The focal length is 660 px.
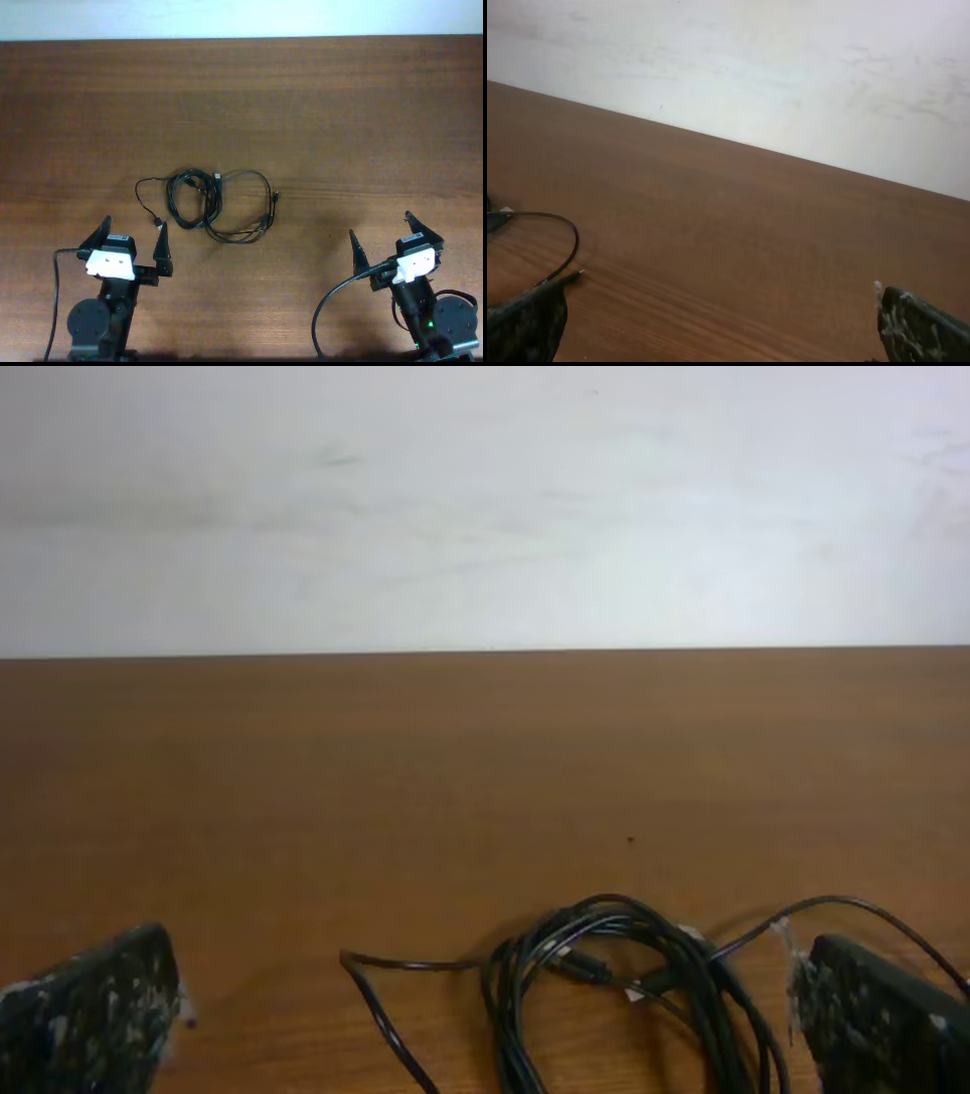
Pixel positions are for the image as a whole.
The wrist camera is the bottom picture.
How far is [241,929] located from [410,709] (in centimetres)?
24.2

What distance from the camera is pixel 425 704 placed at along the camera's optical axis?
536 mm

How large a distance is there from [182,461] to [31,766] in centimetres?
26.5

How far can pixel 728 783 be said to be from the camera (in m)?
0.445

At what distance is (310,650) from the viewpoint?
2.042 ft

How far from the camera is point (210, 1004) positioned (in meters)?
0.286

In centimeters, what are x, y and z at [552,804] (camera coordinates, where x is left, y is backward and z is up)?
(-4.4, -42.1, -4.7)

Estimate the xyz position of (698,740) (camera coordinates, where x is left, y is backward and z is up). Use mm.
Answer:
(-162, -494, -8)

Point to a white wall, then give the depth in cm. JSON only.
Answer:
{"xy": [502, 488], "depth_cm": 56.9}

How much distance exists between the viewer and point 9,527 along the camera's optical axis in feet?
1.782

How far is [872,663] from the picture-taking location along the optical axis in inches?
25.00

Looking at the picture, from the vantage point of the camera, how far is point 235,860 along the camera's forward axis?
0.366 m

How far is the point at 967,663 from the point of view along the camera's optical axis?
25.30 inches

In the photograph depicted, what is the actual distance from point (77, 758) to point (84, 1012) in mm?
442

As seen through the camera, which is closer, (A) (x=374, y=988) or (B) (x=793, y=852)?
(A) (x=374, y=988)

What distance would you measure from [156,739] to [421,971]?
0.289 metres

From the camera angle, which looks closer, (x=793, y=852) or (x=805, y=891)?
(x=805, y=891)

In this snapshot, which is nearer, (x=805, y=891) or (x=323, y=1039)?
(x=323, y=1039)
